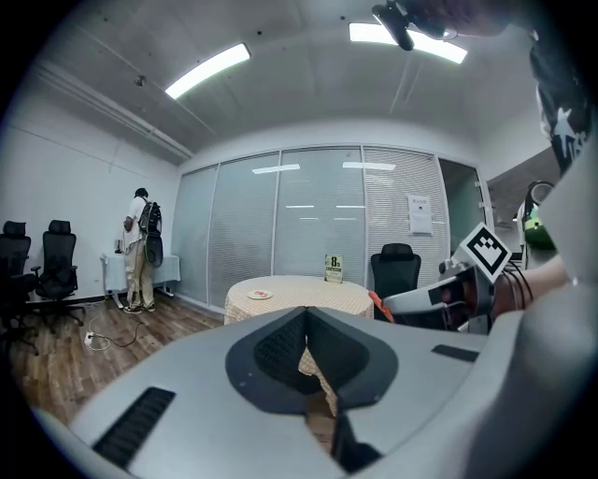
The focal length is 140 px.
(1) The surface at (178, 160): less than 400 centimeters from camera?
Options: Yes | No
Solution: Yes
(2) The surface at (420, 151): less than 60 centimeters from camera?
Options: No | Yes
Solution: No
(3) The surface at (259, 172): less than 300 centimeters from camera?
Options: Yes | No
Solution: Yes
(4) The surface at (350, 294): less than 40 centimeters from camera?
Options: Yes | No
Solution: No
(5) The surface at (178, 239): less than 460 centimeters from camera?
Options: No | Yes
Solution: Yes
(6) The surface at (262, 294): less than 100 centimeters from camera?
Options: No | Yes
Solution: Yes
